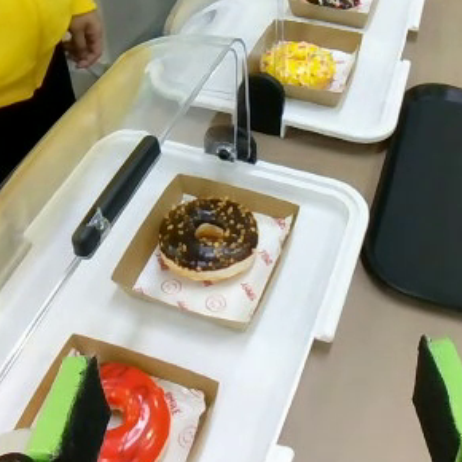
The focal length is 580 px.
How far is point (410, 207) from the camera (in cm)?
58.3
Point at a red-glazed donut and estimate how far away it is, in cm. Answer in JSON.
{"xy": [131, 445], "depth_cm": 38.4}
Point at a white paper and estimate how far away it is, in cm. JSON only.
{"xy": [231, 301], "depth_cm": 50.4}
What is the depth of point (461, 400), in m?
0.106
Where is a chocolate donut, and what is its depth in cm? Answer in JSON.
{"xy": [206, 234], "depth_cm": 52.9}
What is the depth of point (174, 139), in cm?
66.2
